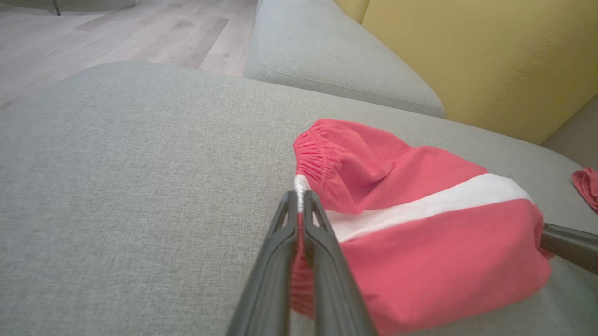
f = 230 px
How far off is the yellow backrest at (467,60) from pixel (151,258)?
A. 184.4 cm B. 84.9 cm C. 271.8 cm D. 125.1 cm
B
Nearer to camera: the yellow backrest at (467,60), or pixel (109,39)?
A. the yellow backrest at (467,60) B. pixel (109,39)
A
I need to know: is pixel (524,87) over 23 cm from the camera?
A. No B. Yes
B
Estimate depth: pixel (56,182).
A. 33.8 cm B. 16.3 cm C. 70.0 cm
B
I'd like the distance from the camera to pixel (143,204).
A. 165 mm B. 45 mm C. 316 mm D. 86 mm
A
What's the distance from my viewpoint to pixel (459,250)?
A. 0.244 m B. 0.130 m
B
